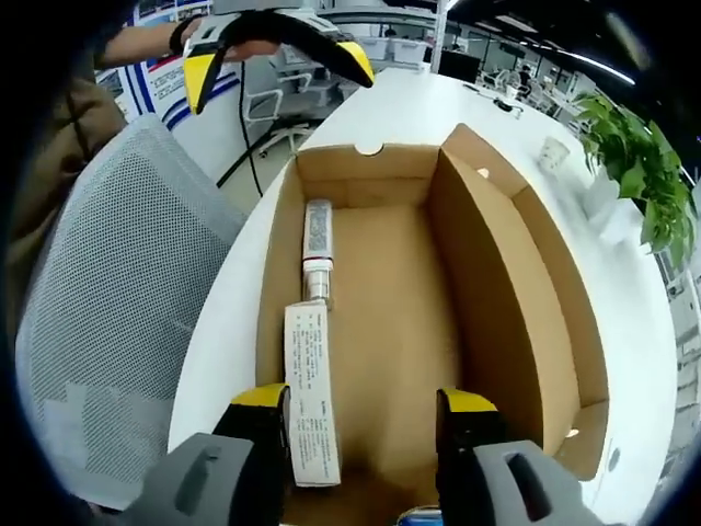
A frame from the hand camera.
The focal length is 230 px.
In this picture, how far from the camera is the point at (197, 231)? Depth: 9.1 inches.
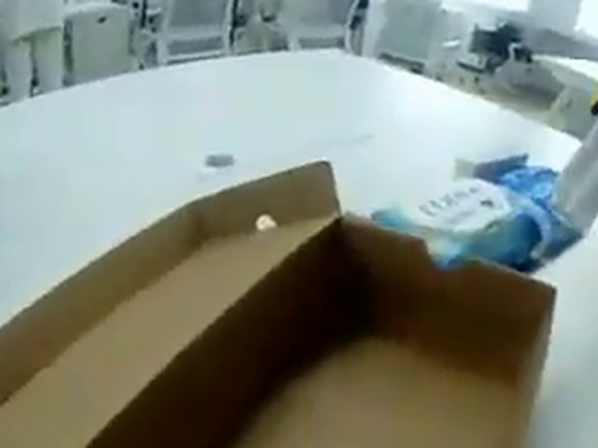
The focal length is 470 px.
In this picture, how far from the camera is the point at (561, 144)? Depth: 31.3 inches.
